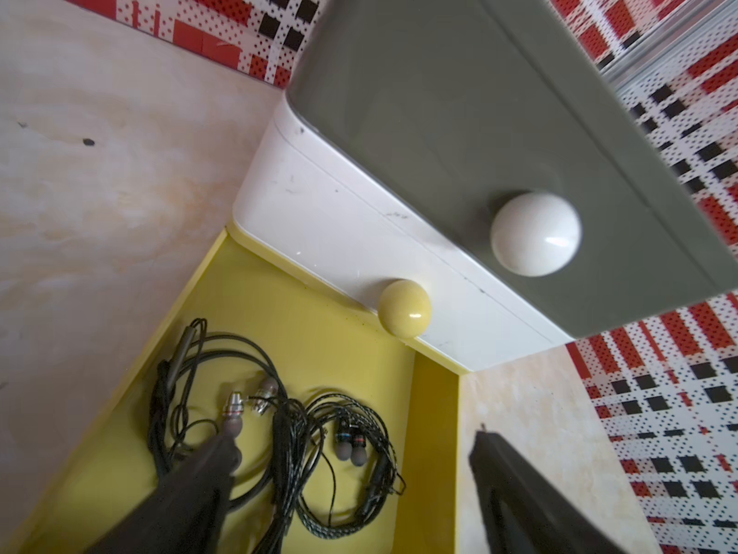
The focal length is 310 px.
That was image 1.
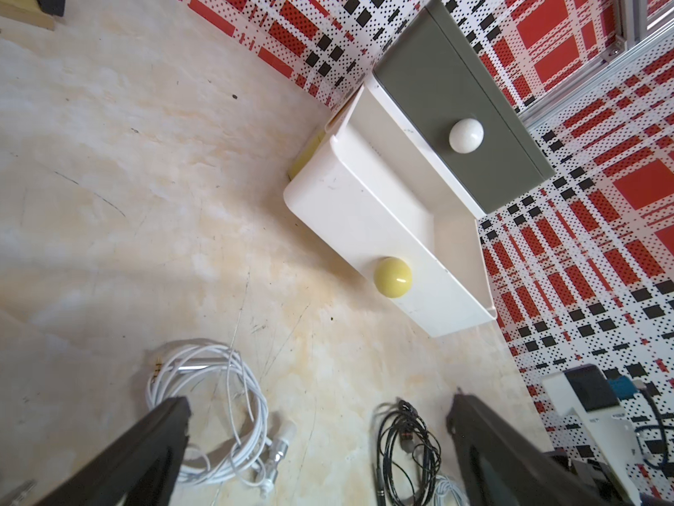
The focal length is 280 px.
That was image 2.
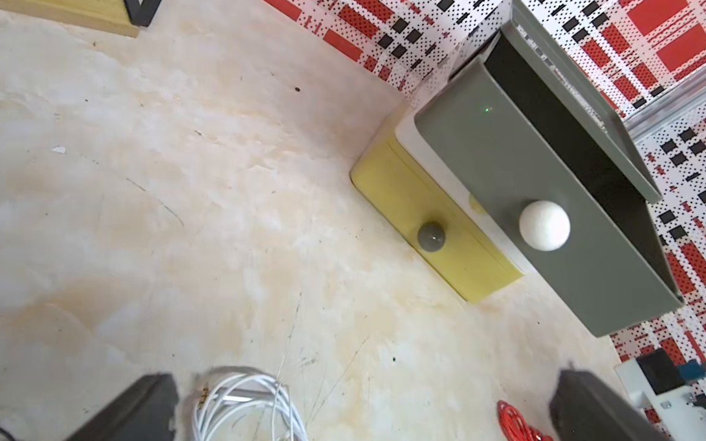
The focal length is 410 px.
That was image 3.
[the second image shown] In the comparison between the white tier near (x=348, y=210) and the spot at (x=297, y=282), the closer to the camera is the white tier near (x=348, y=210).
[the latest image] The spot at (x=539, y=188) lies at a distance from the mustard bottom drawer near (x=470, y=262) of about 19.9 centimetres.
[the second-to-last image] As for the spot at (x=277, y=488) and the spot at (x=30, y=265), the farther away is the spot at (x=277, y=488).
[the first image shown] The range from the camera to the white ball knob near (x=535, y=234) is 11.1 centimetres.
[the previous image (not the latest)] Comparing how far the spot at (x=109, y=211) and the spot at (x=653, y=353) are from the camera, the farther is the spot at (x=653, y=353).
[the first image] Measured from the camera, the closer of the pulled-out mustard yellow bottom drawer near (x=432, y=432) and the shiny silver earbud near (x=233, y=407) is the shiny silver earbud.
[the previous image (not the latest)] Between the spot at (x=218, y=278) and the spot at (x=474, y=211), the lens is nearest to the spot at (x=218, y=278).
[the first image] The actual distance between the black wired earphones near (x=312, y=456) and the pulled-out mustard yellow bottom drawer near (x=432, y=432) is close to 9.1 centimetres.
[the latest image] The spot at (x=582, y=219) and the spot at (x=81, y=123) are 33.3 centimetres apart.
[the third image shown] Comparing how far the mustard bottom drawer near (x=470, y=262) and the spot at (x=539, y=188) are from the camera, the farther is the mustard bottom drawer near (x=470, y=262).
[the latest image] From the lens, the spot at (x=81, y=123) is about 27.9 centimetres away.
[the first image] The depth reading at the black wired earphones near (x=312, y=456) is 19.9 centimetres.
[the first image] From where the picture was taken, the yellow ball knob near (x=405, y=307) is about 15.7 centimetres away.
